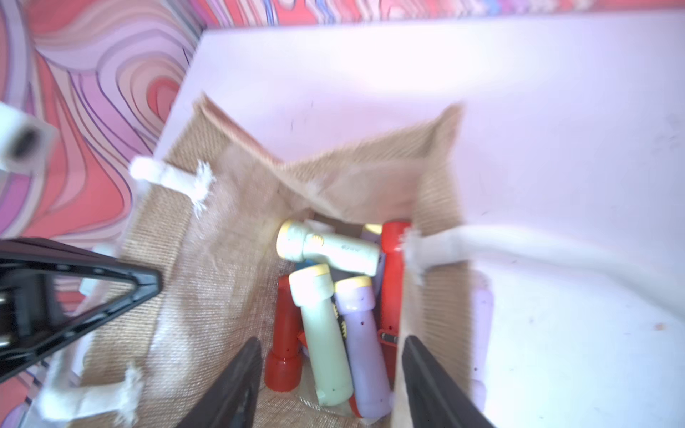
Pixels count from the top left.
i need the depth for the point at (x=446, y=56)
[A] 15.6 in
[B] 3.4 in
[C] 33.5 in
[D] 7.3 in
A
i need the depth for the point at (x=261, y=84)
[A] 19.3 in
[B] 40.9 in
A
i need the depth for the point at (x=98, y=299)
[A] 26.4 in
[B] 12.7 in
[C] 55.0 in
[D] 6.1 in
D
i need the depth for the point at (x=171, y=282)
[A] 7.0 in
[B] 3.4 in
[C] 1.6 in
A
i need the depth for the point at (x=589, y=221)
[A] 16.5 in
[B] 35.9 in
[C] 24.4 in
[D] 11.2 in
D
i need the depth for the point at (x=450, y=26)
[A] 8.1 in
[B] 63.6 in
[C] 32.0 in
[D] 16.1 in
D
